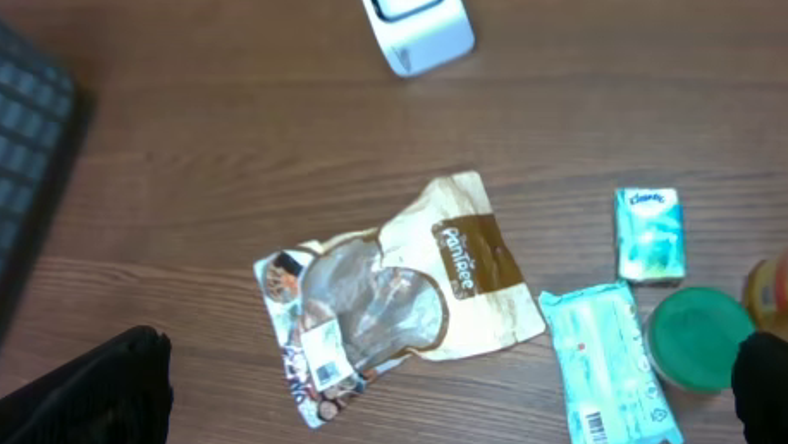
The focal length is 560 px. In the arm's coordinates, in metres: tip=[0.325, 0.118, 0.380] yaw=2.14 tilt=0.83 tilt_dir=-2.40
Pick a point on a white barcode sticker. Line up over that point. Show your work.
White barcode sticker: at (322, 339)
Where the gripper would land: (557, 375)
Offset right in the image: about -0.194 m
Offset up in the image: about 0.028 m
Image right, in the arm's axes = (cos(yaw), sin(yaw)) = (cos(2.14), sin(2.14)) = (-0.539, 0.842)
Image up, in the arm's axes = (-sin(yaw), cos(yaw)) = (-0.842, -0.539)
Move = offset right * image right + offset up * image up = -0.194 * (-0.539, 0.842) + 0.028 * (-0.842, -0.539) = (0.081, -0.178) m
Target = tip + move = (0.325, 0.118) + (0.081, -0.178) = (0.406, -0.060) m
Length of the move = sqrt(0.081^2 + (-0.178)^2) = 0.196 m
Lined up already (within 0.02 m)? 0.196 >= 0.02, so no
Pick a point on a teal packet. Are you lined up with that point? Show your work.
Teal packet: at (647, 207)
Where the gripper would land: (557, 375)
Offset right in the image: about 0.081 m
Offset up in the image: about 0.129 m
Image right, in the arm's axes = (cos(yaw), sin(yaw)) = (cos(2.14), sin(2.14)) = (-0.539, 0.842)
Image up, in the arm's axes = (-sin(yaw), cos(yaw)) = (-0.842, -0.539)
Move = offset right * image right + offset up * image up = 0.081 * (-0.539, 0.842) + 0.129 * (-0.842, -0.539) = (-0.152, -0.001) m
Target = tip + move = (0.325, 0.118) + (-0.152, -0.001) = (0.173, 0.117) m
Length of the move = sqrt((-0.152)^2 + (-0.001)^2) = 0.152 m
Lined up (within 0.02 m)? 0.152 >= 0.02, so no
